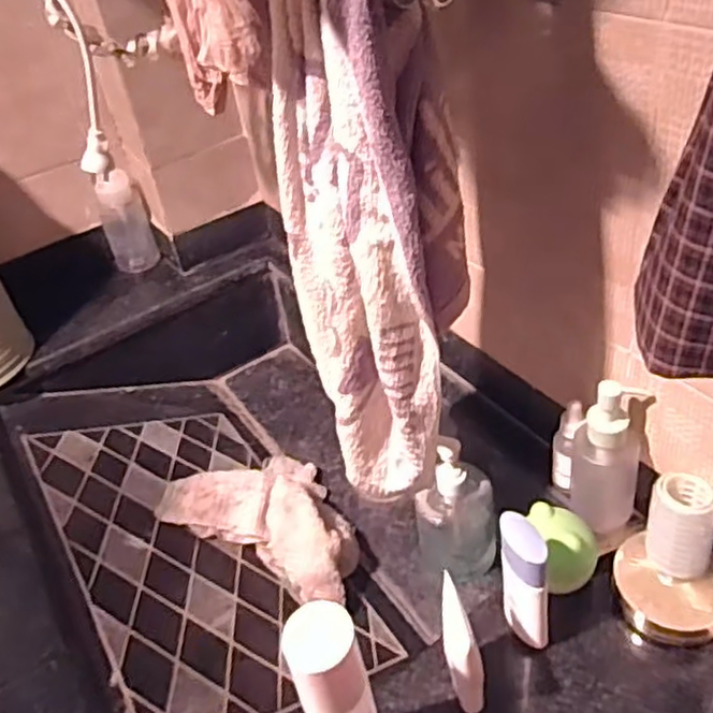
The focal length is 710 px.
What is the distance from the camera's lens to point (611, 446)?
1.836ft

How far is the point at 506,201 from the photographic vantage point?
0.581m

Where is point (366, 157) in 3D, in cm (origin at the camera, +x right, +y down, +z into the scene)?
(0.6, -11.7, 40.1)

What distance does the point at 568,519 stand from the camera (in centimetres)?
56.2

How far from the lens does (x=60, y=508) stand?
767 millimetres

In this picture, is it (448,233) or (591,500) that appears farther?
(591,500)

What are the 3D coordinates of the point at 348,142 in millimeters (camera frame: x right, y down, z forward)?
(-4, -126, 400)

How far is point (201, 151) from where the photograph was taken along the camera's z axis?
93.7 centimetres

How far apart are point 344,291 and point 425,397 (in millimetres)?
106

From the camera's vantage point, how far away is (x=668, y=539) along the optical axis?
0.522 m

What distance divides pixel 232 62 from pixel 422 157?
17.2 centimetres

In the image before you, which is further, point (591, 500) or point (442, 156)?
point (591, 500)

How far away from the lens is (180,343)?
104.5cm

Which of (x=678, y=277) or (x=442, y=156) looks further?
(x=442, y=156)

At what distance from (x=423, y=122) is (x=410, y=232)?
0.068 m

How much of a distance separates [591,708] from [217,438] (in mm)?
572

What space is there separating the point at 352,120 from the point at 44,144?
70.9 cm

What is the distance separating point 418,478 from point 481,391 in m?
0.188

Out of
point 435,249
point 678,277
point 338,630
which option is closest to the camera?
point 678,277

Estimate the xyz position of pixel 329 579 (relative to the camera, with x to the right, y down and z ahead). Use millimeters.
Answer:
(-25, 214, 736)

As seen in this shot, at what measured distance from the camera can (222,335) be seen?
1.078 meters

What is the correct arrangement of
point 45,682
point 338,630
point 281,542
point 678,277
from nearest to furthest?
point 678,277 → point 338,630 → point 45,682 → point 281,542

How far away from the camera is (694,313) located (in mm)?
310
